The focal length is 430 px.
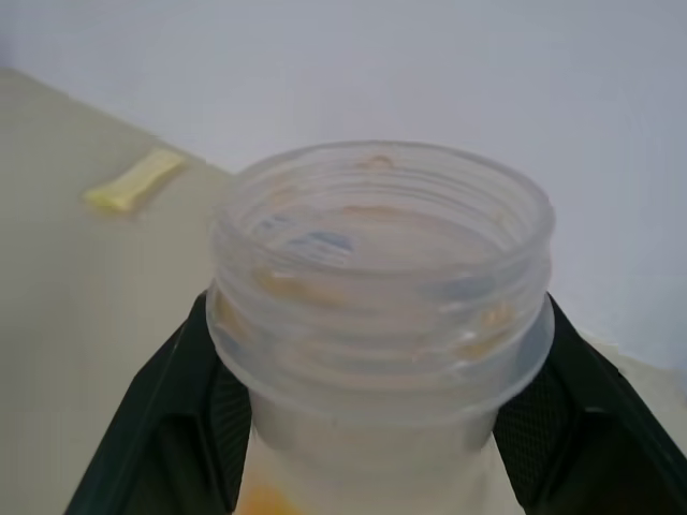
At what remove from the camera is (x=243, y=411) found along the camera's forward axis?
6.9cm

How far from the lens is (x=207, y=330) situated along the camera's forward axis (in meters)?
0.07

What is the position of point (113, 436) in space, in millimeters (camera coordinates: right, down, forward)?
(-31, 25, 58)

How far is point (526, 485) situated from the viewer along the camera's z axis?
0.07 m

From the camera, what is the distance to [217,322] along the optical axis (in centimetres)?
7.0

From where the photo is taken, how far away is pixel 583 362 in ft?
0.22

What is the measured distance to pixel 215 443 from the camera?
6.2cm

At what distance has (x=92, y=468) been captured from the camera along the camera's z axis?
5.7 centimetres

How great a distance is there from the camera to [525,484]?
71mm
